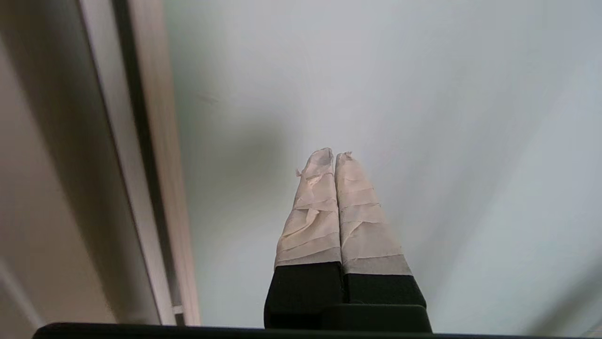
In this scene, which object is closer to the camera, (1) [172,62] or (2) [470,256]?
(1) [172,62]

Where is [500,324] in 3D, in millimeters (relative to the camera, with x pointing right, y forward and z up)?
(353, 550, -264)

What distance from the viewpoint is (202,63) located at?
18.2cm

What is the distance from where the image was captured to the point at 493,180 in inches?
12.19

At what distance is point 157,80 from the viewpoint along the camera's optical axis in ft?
0.588

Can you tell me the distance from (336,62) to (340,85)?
0.017m

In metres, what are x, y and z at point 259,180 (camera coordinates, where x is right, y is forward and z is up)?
(-0.034, 0.243, -0.003)

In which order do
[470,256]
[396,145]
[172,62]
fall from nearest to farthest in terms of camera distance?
1. [172,62]
2. [396,145]
3. [470,256]

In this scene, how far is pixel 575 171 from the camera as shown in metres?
0.333

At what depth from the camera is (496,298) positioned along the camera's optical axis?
0.480 metres

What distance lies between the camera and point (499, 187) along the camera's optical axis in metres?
0.319

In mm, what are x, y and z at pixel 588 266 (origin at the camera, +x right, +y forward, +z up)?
(446, 481, -140)

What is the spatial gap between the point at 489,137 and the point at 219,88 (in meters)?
0.233

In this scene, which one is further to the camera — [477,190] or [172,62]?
[477,190]

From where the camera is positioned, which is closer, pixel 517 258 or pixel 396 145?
pixel 396 145

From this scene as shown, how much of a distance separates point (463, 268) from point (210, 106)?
14.35 inches

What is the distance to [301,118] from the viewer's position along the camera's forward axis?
217 millimetres

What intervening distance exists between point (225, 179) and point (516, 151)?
0.270m

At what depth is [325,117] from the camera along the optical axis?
222 mm

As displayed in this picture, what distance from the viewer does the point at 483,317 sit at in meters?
0.510

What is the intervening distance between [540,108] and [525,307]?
42.1 centimetres

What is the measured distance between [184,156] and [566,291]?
0.649m

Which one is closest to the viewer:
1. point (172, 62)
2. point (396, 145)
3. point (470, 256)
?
point (172, 62)
